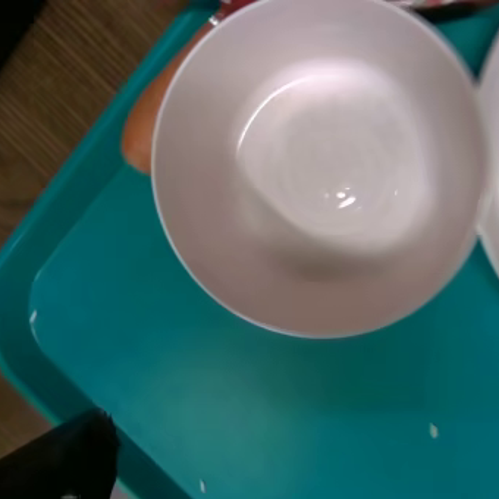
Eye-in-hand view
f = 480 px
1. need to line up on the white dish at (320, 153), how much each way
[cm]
0.3 cm right / 2.9 cm up
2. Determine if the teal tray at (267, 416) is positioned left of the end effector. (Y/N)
Y
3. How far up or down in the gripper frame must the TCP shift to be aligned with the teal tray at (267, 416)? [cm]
9.2 cm down
